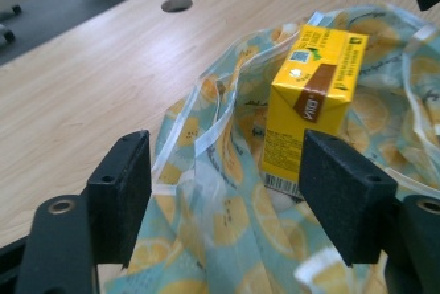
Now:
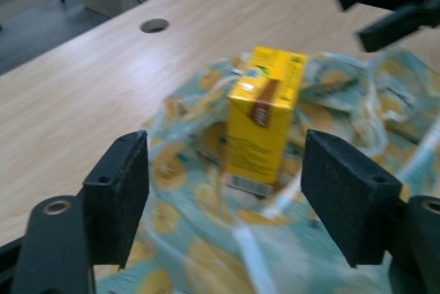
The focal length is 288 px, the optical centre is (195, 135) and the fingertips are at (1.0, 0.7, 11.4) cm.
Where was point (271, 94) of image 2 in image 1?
[324, 82]
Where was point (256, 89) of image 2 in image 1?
[306, 75]
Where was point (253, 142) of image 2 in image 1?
[294, 138]
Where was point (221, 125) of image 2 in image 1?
[255, 114]
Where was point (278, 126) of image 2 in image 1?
[329, 120]
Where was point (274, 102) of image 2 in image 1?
[327, 92]
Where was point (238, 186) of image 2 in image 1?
[270, 185]
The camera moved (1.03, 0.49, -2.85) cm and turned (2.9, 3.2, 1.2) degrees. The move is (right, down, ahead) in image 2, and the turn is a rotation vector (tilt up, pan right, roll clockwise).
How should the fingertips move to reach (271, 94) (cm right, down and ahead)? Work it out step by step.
In image 1: (324, 82)
Lens distortion: small
With the camera's turn undone = (324, 82) rotated by (-2.9, -3.2, -1.2) degrees = (303, 96)
Disparity in x = 303 − 271 = 32 px
Pixels from centre = 303 − 195 = 108 px
Depth = (focal length × move right − pixels from centre × move ahead) ÷ disparity = (288 × 1.03 − 108 × (-2.85)) ÷ 32 = (296.64 − (-307.8)) ÷ 32 = 604.44 ÷ 32 = 18.9 cm
Right of the camera = (x − centre x) × depth ÷ focal length = (271 − 195) × 18.9 ÷ 288 = 5.0 cm
Down from the camera = (y − centre y) × depth ÷ focal length = (94 − 135) × 18.9 ÷ 288 = -2.7 cm
From the fingertips = (right, down, depth) − fingertips = (5.0, -2.7, 18.9) − (1.0, 0.7, 11.4) = (4.0, -3.4, 7.5) cm
Between the fingers? no
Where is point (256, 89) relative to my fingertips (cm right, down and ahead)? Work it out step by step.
In image 1: (306, 75)
Lens distortion: small
With the camera's turn undone = (306, 75) rotated by (-2.9, -3.2, -1.2) degrees = (286, 89)
Disparity in x = 286 − 256 = 30 px
Pixels from centre = 286 − 195 = 91 px
Depth = (focal length × move right − pixels from centre × move ahead) ÷ disparity = (288 × 1.03 − 91 × (-2.85)) ÷ 30 = (296.64 − (-259.35)) ÷ 30 = 555.99 ÷ 30 = 18.5 cm
Right of the camera = (x − centre x) × depth ÷ focal length = (256 − 195) × 18.5 ÷ 288 = 3.9 cm
Down from the camera = (y − centre y) × depth ÷ focal length = (89 − 135) × 18.5 ÷ 288 = -3.0 cm
From the fingertips = (right, down, depth) − fingertips = (3.9, -3.0, 18.5) − (1.0, 0.7, 11.4) = (2.9, -3.7, 7.1) cm
Between the fingers? no
